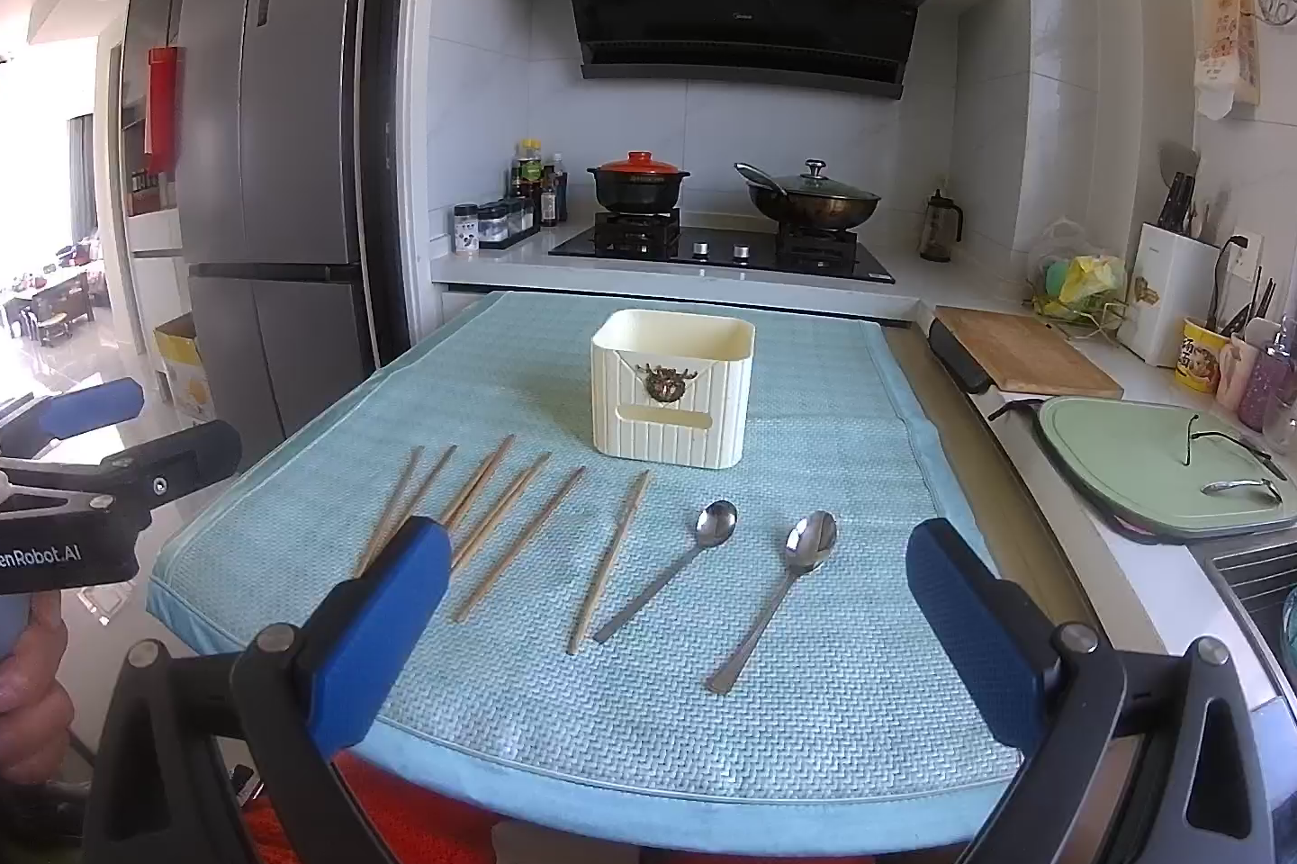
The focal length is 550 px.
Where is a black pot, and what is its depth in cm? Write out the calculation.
Pixel: (637, 185)
Edges: (596, 183), (680, 183)
Size in the image = 680 − 596 = 84 px
Real size ≈ 20.1 cm
Depth = focal length × real size / size in the image = 550 × 20.1 / 84 = 131.6 cm
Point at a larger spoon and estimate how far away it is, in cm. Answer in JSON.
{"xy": [812, 539], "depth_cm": 43.8}
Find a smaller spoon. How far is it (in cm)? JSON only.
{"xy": [717, 518], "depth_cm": 46.3}
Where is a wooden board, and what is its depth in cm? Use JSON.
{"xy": [1027, 355], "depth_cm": 68.2}
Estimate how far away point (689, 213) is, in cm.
157.2
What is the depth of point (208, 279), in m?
1.198
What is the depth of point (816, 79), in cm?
130.3
